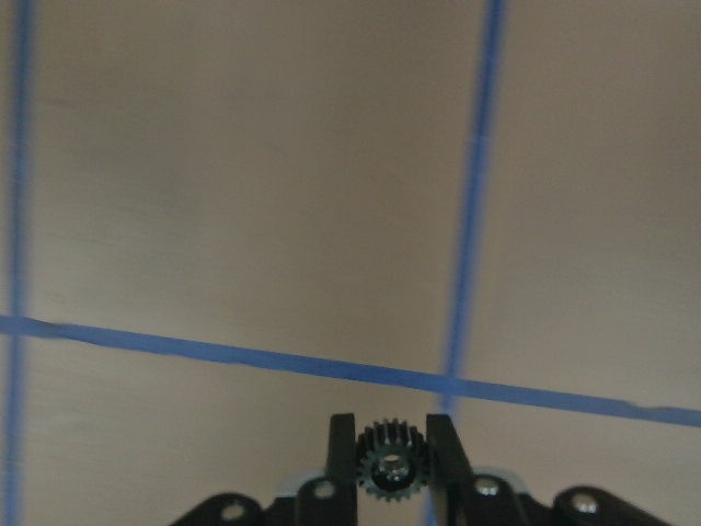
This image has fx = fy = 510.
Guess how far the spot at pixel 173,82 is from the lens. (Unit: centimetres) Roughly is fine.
27
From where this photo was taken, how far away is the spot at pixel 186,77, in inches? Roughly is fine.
10
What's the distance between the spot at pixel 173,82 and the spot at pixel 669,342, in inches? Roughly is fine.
12
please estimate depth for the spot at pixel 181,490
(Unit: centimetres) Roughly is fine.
29
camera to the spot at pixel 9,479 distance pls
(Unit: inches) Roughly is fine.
11
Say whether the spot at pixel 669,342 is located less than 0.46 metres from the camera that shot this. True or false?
true
